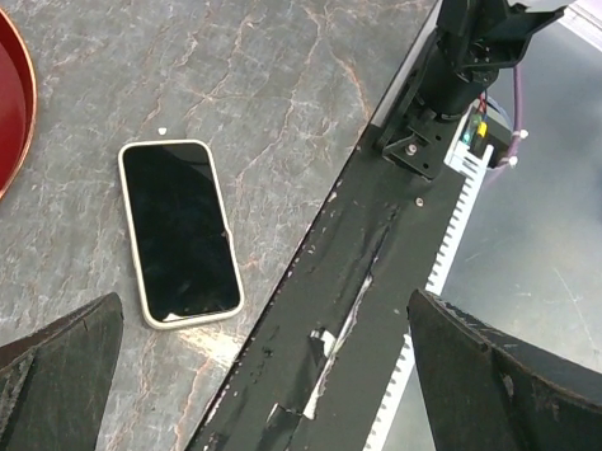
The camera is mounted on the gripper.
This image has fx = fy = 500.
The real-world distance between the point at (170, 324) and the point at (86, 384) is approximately 238 millimetres.
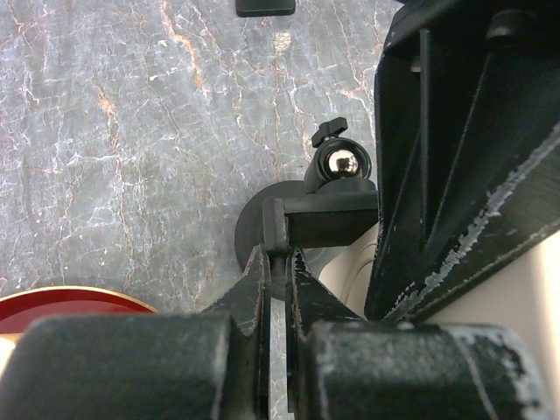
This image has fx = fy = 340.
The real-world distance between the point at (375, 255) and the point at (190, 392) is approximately 82 millimetres.
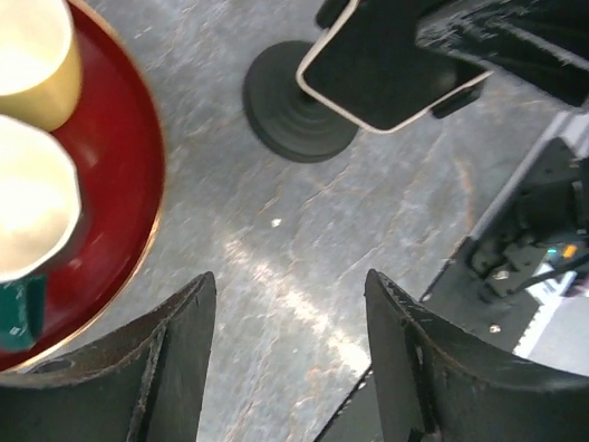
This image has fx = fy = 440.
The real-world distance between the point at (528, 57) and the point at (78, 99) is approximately 308 millimetres.
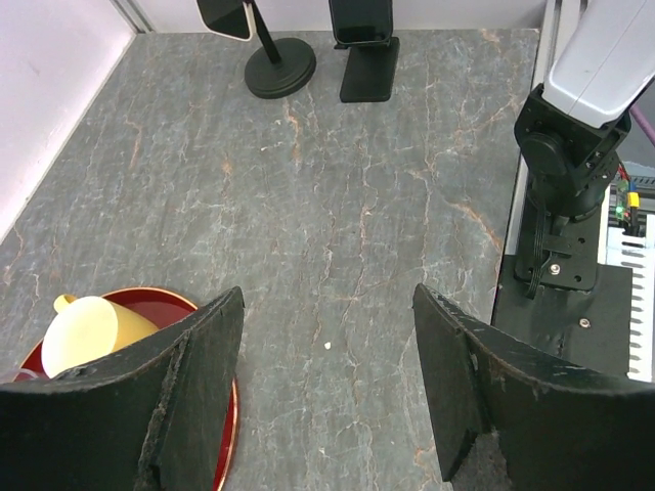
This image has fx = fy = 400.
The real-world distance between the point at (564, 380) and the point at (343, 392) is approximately 347 millimetres.
